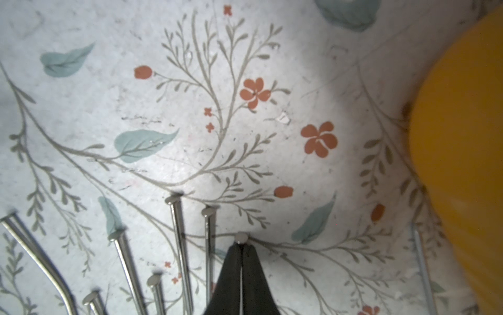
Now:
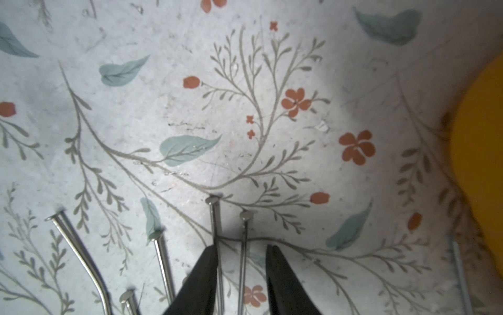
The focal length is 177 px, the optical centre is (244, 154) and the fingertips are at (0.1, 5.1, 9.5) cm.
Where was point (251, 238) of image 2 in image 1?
[216, 234]
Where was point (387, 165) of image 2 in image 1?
[349, 157]
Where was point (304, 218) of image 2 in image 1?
[269, 213]
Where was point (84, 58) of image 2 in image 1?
[22, 46]
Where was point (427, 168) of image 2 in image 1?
[389, 159]
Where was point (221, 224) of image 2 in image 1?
[184, 221]
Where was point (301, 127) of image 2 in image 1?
[262, 120]
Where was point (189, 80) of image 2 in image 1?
[140, 70]
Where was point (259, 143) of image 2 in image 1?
[219, 137]
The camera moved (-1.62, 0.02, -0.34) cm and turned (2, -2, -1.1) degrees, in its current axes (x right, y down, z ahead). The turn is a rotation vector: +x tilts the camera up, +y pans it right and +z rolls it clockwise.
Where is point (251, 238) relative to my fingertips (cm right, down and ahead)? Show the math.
Match in image 1: (216, 234)
Lens distortion: small
Without the rotation = (216, 234) rotated by (-2, 2, 1.1) degrees = (220, 241)
Disparity in x = 220 - 251 = -31 px
Pixels from centre = 220 - 244 = -24 px
Depth = (focal length × move right - pixels from centre × move ahead) / disparity = (177 × (-1.62) - (-24) × (-0.34)) / (-31) = (-286.74 - 8.16) / (-31) = -294.9 / (-31) = 9.5 cm
Right of the camera ≈ 0.4 cm
Down from the camera ≈ 4.2 cm
Offset = (right, down, depth) - fingertips = (0.4, 4.2, 9.5) - (0.1, 5.1, 9.5) = (0.3, -0.9, 0.0) cm
Between the fingers? yes
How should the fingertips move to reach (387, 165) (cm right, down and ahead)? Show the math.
Match in image 1: (349, 157)
Lens distortion: small
Without the rotation = (349, 157) rotated by (-2, 2, 1.1) degrees = (358, 165)
Disparity in x = 358 - 387 = -29 px
Pixels from centre = 358 - 244 = 114 px
Depth = (focal length × move right - pixels from centre × move ahead) / disparity = (177 × (-1.62) - 114 × (-0.34)) / (-29) = (-286.74 - (-38.76)) / (-29) = -247.98 / (-29) = 8.6 cm
Right of the camera = (x - centre x) × depth / focal length = (387 - 244) × 8.6 / 177 = 6.9 cm
Down from the camera = (y - centre y) × depth / focal length = (165 - 154) × 8.6 / 177 = 0.5 cm
Offset = (right, down, depth) - fingertips = (6.9, 0.5, 8.6) - (0.1, 5.1, 9.5) = (6.8, -4.6, -0.9) cm
Between the fingers? no
